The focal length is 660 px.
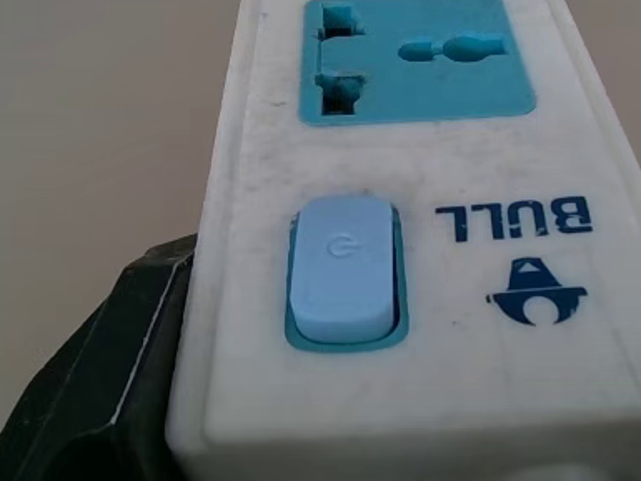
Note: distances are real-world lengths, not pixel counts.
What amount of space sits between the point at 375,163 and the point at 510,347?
29 millimetres

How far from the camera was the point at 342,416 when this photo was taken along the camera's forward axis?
6.2cm

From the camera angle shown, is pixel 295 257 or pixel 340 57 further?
pixel 340 57

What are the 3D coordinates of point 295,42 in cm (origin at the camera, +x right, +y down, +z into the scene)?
(-0.4, -3.1, 10.0)

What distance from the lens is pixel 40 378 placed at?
66 mm

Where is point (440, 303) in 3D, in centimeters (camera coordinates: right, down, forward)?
(1.2, 0.7, 6.8)

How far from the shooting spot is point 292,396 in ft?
0.209

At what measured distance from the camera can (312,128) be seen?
0.284 feet

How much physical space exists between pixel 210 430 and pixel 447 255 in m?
0.030

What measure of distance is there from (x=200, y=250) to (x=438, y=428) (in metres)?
0.033

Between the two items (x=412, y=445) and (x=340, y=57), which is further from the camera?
(x=340, y=57)

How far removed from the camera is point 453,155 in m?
0.081

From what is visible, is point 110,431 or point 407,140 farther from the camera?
point 407,140

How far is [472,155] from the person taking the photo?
8.0 centimetres

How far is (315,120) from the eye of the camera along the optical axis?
0.288 feet

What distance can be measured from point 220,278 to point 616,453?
0.044 m

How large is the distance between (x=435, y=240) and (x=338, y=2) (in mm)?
52

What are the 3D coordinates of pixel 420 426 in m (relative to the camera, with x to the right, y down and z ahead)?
(0.009, 0.017, 0.061)

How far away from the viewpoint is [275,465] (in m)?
0.064

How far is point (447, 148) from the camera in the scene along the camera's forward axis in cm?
8.2
